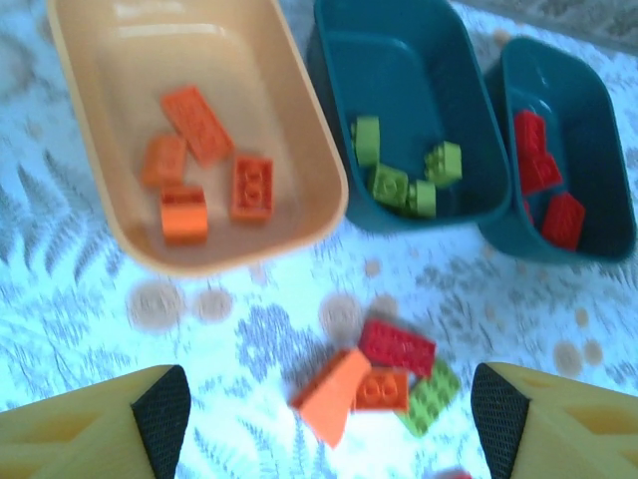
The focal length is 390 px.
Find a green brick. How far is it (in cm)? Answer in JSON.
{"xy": [431, 396], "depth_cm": 32.9}
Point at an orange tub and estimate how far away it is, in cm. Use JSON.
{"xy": [329, 200], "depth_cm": 30.1}
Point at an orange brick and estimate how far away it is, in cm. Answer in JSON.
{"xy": [332, 394], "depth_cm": 28.0}
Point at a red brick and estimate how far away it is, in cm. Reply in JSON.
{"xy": [397, 346], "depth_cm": 32.0}
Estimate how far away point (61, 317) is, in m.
0.26
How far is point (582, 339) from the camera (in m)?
0.42
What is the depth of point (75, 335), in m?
0.26
